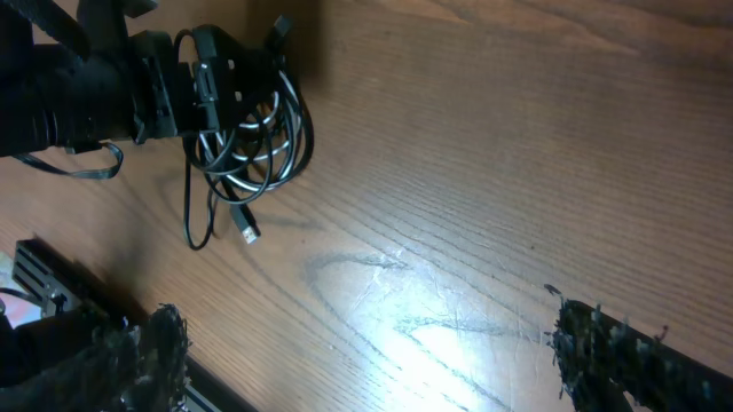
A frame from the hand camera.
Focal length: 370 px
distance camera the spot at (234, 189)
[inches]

approximately 13.6 inches

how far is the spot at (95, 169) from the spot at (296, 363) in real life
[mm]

approximately 348 millimetres

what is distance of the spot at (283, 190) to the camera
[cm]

approximately 33.1 centimetres

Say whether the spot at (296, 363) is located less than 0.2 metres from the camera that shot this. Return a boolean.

false

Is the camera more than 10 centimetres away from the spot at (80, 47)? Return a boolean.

true

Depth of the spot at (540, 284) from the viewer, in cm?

approximately 24.4 centimetres

